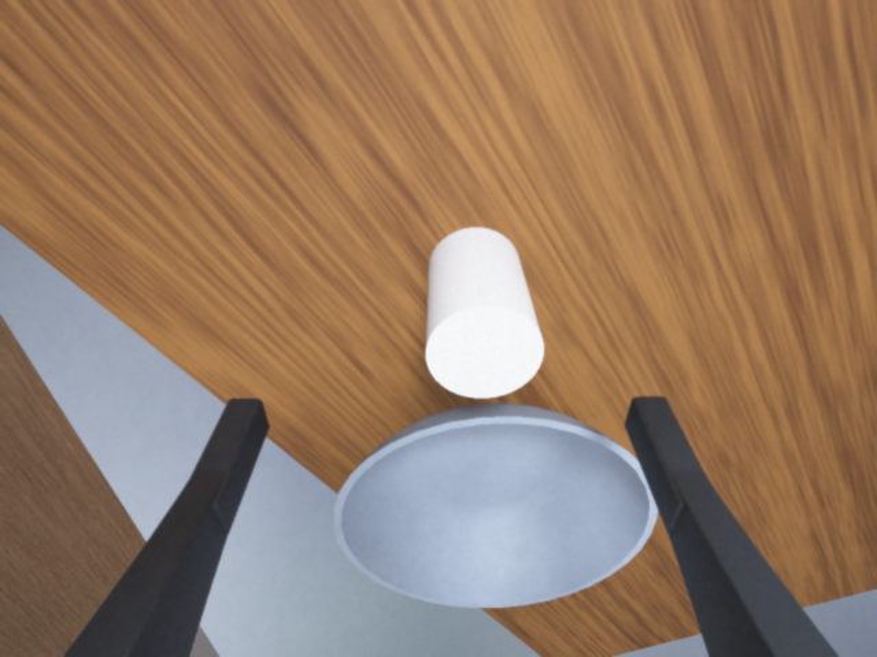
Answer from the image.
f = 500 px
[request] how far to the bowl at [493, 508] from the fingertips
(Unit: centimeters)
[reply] Estimated at 12.0 centimetres.
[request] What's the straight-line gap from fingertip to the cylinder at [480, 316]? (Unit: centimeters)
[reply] Around 2.8 centimetres to the cylinder at [480, 316].
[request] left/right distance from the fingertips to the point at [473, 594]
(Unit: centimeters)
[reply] Best guess: 1.4 centimetres to the right.
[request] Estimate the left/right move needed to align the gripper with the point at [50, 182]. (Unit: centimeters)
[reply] It's 11.5 centimetres to the left.
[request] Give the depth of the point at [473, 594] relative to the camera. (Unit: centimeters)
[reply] About 22.6 centimetres from the camera.
